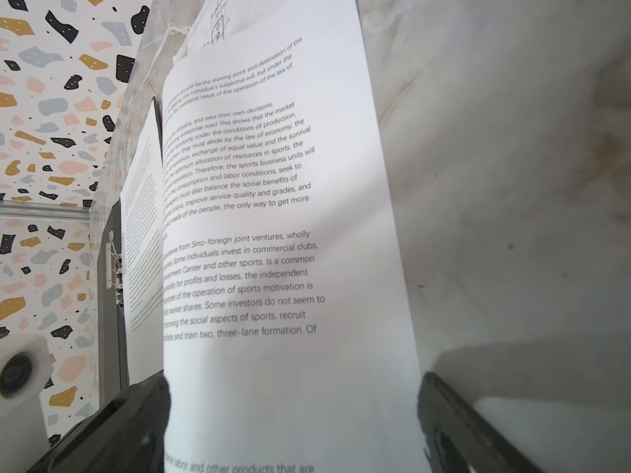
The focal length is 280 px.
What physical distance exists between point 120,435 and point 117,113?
697 millimetres

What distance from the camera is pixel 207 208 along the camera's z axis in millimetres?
161

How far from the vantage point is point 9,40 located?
40.0cm

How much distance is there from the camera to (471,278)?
3.63 inches

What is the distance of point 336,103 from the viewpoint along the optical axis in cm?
13.2

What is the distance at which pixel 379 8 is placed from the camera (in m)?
0.118

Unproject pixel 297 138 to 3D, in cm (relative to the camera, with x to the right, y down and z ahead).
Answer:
(-1.0, -4.8, 14.3)

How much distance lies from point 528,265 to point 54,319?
3.268ft

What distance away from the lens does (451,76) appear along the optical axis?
3.86 inches

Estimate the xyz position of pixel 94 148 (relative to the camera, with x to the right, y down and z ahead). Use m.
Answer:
(-0.536, -0.199, 0.630)

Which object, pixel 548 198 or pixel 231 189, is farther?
pixel 231 189

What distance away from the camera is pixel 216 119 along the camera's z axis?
6.92 inches

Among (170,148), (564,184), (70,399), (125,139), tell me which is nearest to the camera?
(564,184)

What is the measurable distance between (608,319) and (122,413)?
4.94 inches

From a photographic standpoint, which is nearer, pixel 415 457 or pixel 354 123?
pixel 415 457

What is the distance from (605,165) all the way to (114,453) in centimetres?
13.5

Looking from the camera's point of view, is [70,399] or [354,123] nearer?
[354,123]

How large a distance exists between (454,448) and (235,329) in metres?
0.099

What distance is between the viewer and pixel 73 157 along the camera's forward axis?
632 mm

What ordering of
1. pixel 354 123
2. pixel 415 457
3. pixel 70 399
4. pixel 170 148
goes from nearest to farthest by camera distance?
1. pixel 415 457
2. pixel 354 123
3. pixel 170 148
4. pixel 70 399

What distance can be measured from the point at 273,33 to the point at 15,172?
833 mm

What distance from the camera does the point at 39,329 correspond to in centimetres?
67.0

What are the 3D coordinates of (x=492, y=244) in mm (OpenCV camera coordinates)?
(53, 2, 89)
